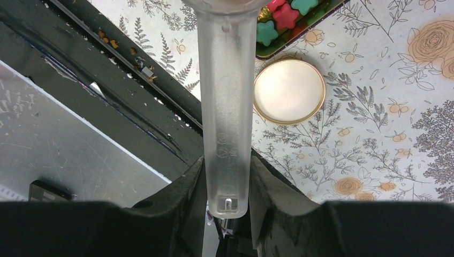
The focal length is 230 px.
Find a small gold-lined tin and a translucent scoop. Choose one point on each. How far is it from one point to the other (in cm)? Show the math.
Small gold-lined tin: pixel (301, 84), depth ≈ 27.1 cm
Translucent scoop: pixel (226, 16), depth ≈ 8.6 cm
Difference in the image plane ≈ 8.7 cm
Depth difference = 27.1 - 8.6 = 18.5 cm
Total distance = √(difference in the image plane² + depth difference²) = √(8.7² + 18.5²) = 20.4 cm
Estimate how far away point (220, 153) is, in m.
0.114
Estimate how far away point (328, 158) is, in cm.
33.3
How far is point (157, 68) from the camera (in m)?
0.308
